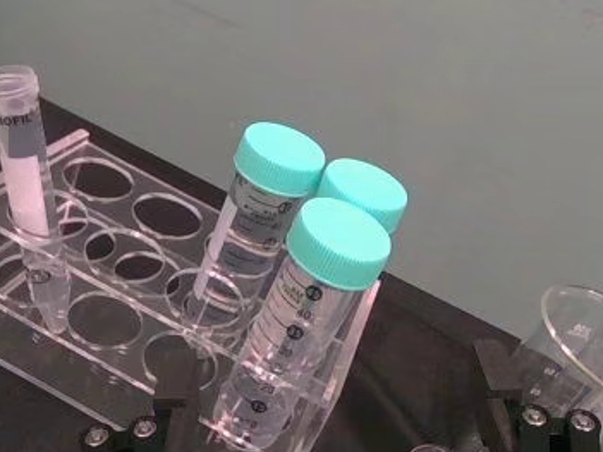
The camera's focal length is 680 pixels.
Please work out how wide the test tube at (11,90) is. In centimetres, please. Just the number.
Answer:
1.6
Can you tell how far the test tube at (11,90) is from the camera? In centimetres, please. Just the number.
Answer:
23.3
